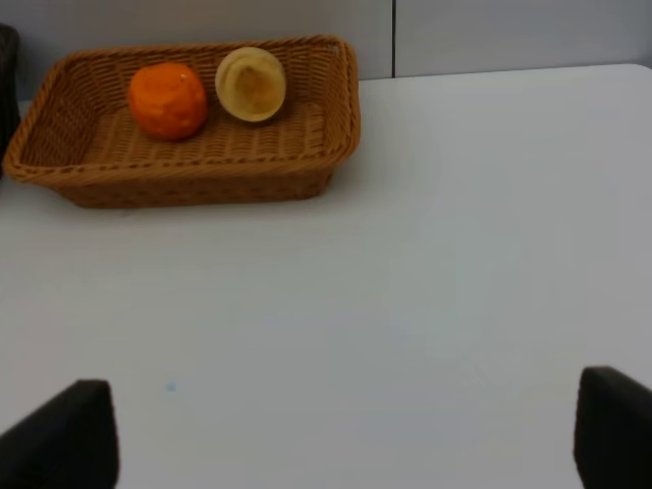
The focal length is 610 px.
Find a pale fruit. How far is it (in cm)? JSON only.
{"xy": [252, 84], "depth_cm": 56.2}
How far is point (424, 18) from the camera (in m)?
0.616
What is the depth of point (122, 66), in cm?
60.4
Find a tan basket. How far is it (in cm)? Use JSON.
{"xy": [184, 168], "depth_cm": 47.4}
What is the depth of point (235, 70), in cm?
55.1
